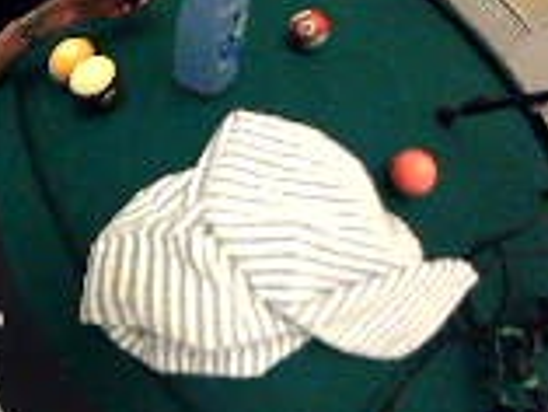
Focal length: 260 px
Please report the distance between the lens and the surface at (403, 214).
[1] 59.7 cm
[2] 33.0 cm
[2] 33.0 cm
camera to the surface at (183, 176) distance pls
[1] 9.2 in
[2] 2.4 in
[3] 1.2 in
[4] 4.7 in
[1] 9.2 in
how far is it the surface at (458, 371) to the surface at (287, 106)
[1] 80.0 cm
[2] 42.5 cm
[2] 42.5 cm
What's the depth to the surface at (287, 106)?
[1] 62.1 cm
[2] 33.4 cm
[2] 33.4 cm
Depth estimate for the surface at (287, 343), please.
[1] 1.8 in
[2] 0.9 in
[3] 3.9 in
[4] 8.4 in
[4] 8.4 in
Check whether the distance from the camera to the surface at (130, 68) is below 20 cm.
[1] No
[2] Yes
[1] No
